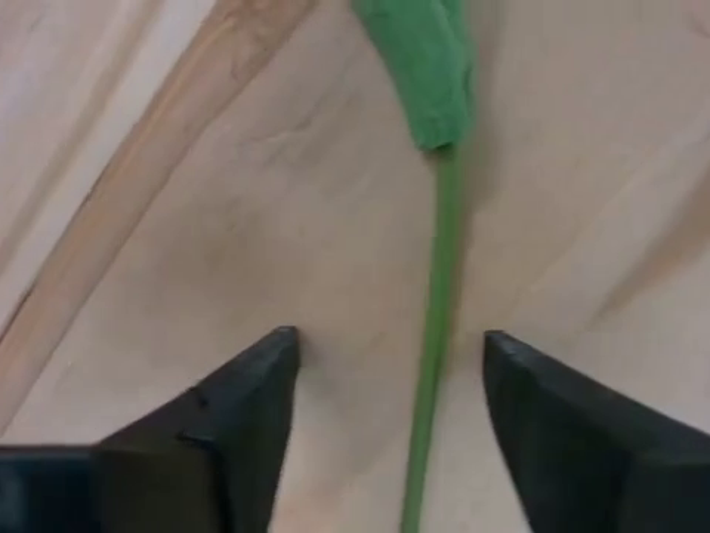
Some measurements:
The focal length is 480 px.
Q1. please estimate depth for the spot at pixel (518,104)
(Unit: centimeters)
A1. 9.3 centimeters.

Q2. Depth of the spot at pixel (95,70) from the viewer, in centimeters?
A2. Maybe 9.2 centimeters.

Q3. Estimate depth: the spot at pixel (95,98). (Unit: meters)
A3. Depth: 0.093 meters.

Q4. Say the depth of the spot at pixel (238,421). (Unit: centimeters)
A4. Looks like 6.7 centimeters.

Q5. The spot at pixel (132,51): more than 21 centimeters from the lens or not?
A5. No

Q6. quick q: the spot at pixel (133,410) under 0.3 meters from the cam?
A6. Yes

